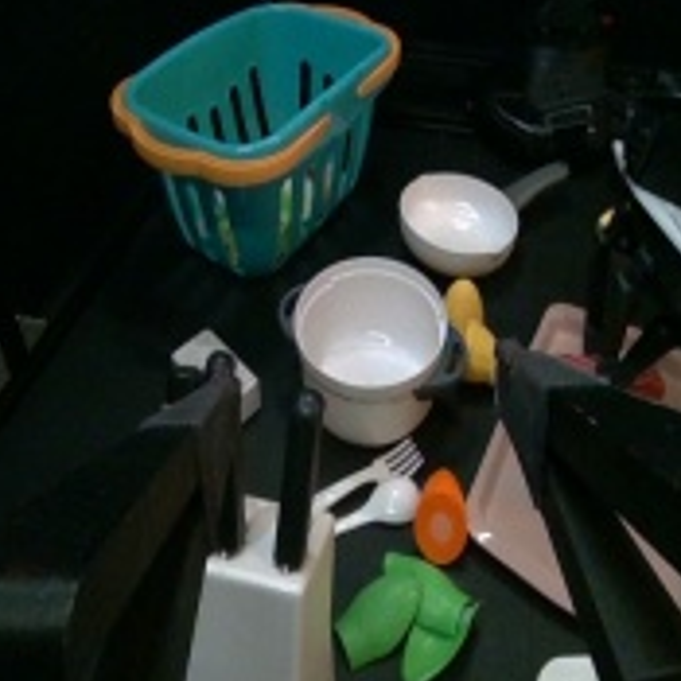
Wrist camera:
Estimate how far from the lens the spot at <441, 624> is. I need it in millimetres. around 379 millimetres
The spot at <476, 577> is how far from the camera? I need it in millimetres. around 413 millimetres
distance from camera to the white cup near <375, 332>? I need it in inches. around 21.0 inches
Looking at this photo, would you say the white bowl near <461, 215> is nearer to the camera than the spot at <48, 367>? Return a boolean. false
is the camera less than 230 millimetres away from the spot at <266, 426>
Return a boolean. false
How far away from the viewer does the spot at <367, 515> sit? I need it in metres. around 0.438 metres
